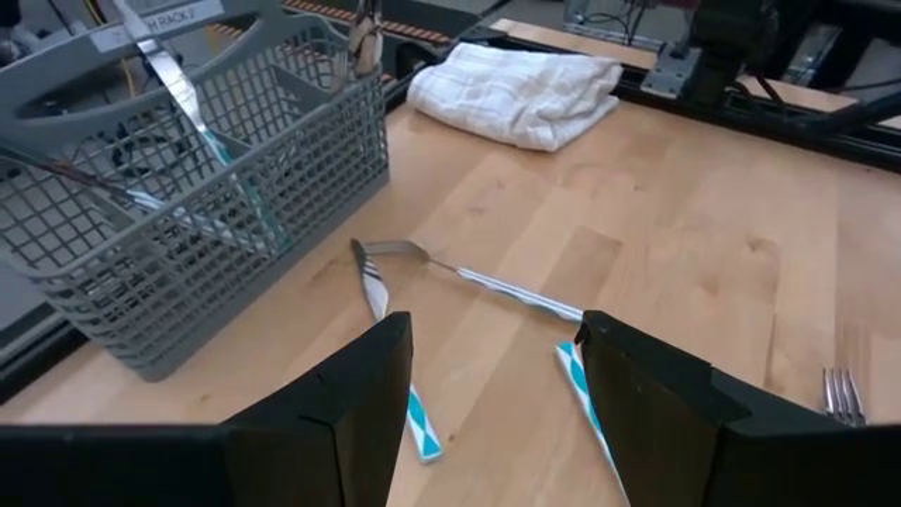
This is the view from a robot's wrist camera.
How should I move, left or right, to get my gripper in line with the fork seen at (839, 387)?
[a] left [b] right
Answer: [b] right
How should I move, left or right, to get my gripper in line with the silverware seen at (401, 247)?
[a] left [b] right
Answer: [a] left
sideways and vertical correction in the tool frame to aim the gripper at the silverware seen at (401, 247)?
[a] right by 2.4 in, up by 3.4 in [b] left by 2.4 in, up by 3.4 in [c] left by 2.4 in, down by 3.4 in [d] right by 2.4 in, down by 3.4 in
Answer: [c] left by 2.4 in, down by 3.4 in
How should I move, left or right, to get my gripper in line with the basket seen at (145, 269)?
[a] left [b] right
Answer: [a] left
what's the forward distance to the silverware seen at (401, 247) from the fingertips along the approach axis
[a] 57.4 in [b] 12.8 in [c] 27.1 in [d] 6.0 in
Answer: [b] 12.8 in
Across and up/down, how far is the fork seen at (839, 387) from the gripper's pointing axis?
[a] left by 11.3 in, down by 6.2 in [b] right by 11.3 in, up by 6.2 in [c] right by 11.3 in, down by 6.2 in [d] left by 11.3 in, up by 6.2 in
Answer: [c] right by 11.3 in, down by 6.2 in
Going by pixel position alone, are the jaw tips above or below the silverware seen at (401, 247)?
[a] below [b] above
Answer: [a] below
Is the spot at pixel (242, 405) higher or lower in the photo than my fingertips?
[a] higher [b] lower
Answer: [b] lower
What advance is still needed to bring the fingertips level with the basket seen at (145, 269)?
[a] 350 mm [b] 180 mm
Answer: [b] 180 mm
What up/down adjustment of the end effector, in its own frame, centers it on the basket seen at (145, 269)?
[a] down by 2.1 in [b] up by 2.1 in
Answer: [a] down by 2.1 in
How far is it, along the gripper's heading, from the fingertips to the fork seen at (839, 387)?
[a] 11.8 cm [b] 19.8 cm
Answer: [b] 19.8 cm
